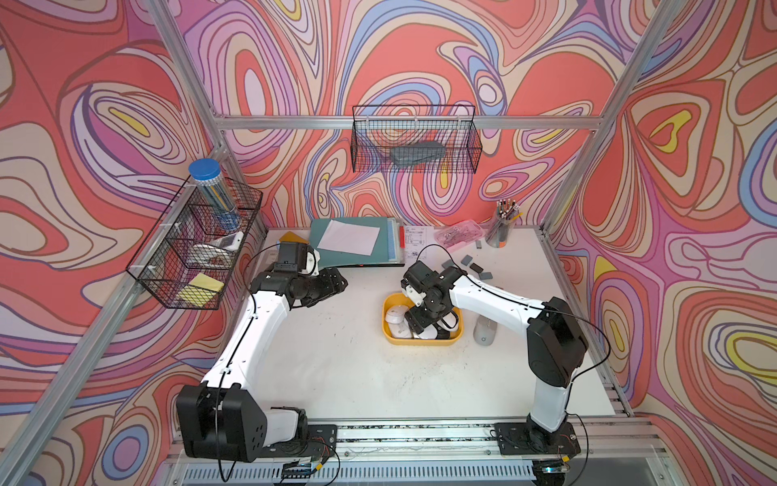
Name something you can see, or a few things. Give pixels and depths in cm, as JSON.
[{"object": "blue lid pencil jar", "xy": [211, 182], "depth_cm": 72.4}, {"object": "pink plastic clip box", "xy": [455, 235], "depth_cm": 119.5}, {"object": "mesh pen cup", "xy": [497, 235], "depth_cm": 114.5}, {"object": "green folder stack", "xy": [388, 249], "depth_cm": 112.4}, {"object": "yellow sticky notes", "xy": [202, 288], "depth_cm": 64.1}, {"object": "white paper sheet", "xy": [342, 237], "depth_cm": 116.6}]
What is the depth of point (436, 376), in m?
0.859
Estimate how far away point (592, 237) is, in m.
0.986
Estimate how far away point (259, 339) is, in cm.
47.0
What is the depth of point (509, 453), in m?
0.726
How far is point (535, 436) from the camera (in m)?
0.651
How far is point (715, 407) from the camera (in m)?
0.615
